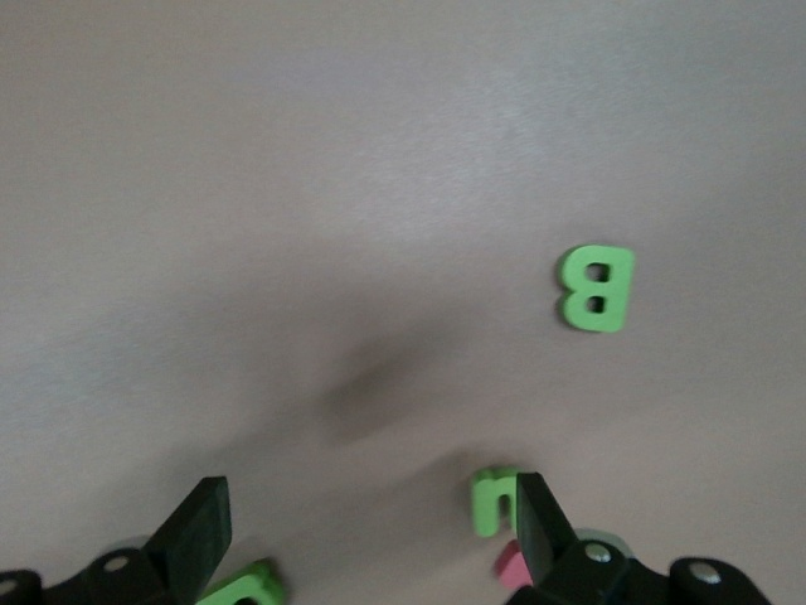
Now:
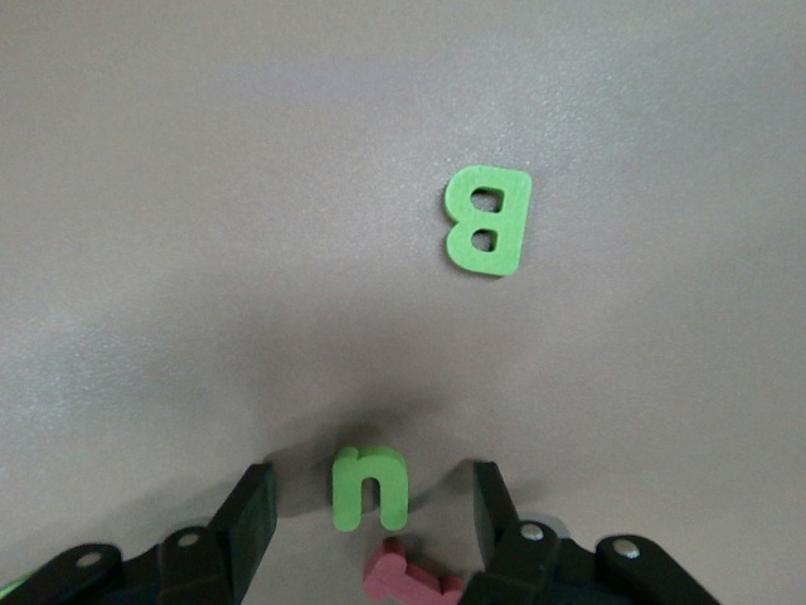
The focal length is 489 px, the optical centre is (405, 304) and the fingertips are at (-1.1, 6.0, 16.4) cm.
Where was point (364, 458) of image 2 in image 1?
[501, 479]
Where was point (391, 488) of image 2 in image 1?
[514, 503]
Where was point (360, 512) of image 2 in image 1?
[497, 522]
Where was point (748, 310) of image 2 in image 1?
out of view
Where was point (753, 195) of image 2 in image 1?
out of view
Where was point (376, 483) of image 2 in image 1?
[504, 497]
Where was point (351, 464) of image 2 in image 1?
[491, 484]
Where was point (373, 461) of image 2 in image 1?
[507, 482]
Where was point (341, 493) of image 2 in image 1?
[482, 507]
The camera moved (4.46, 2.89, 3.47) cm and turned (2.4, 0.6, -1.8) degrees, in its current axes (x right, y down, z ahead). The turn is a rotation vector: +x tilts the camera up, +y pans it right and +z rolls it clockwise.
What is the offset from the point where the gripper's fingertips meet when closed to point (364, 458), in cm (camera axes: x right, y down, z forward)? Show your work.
In image 1: (501, 479)
Lens distortion: small
Corrected for the turn = (501, 479) rotated by (-2.4, -0.6, 1.8) degrees = (491, 505)
Disparity in x = 491 - 364 = 127 px
Pixels from centre = 491 - 405 = 86 px
Depth = (focal length * move right - pixels from centre * move ahead) / disparity = (489 * 4.46 - 86 * 3.47) / 127 = (2180.94 - 298.42) / 127 = 1882.52 / 127 = 14.8 cm
Right of the camera = (x - centre x) * depth / focal length = (364 - 405) * 14.8 / 489 = -1.2 cm
Down from the camera = (y - centre y) * depth / focal length = (458 - 304) * 14.8 / 489 = 4.7 cm
From the fingertips = (right, down, depth) - fingertips = (-1.2, 4.7, 14.8) - (-1.1, 6.0, 16.4) = (-0.1, -1.3, -1.6) cm
Is that point where the fingertips would close? maybe
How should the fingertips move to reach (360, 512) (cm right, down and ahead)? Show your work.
In image 1: (497, 522)
Lens distortion: small
Corrected for the turn = (497, 522) rotated by (-2.4, -0.6, 1.8) degrees = (486, 549)
Disparity in x = 486 - 360 = 126 px
Pixels from centre = 486 - 405 = 81 px
Depth = (focal length * move right - pixels from centre * move ahead) / disparity = (489 * 4.46 - 81 * 3.47) / 126 = (2180.94 - 281.07) / 126 = 1899.87 / 126 = 15.1 cm
Right of the camera = (x - centre x) * depth / focal length = (360 - 405) * 15.1 / 489 = -1.4 cm
Down from the camera = (y - centre y) * depth / focal length = (512 - 304) * 15.1 / 489 = 6.4 cm
From the fingertips = (right, down, depth) - fingertips = (-1.4, 6.4, 15.1) - (-1.1, 6.0, 16.4) = (-0.3, 0.4, -1.3) cm
Is that point where the fingertips would close? yes
